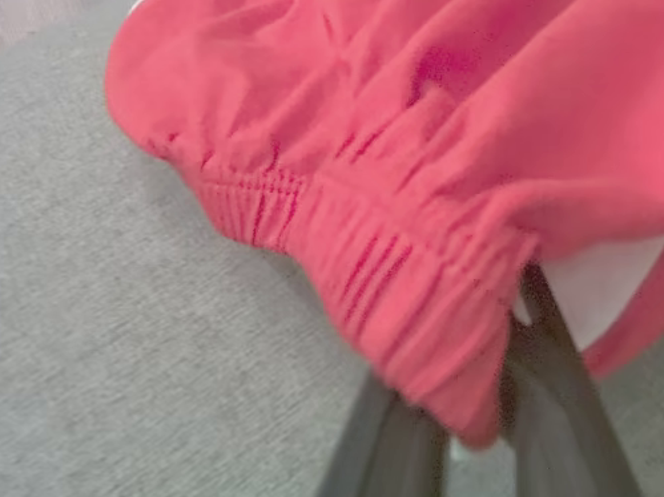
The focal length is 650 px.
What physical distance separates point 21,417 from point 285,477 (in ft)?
0.240

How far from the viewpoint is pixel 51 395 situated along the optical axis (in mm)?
185

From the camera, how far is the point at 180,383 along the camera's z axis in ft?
0.575

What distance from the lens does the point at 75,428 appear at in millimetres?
178

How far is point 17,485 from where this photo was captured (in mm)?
174

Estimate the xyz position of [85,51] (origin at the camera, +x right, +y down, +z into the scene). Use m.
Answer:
(-0.100, -0.082, 0.286)

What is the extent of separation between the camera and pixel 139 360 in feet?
0.600

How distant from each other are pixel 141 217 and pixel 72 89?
3.37 inches

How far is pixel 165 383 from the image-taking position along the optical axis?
17.7 cm

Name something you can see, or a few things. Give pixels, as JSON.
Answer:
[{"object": "garment", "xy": [554, 55]}]

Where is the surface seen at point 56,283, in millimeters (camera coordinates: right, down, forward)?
(-77, 9, 207)

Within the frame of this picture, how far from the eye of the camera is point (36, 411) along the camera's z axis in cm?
18.4

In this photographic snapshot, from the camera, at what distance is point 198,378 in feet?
0.573

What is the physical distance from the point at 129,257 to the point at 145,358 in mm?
35
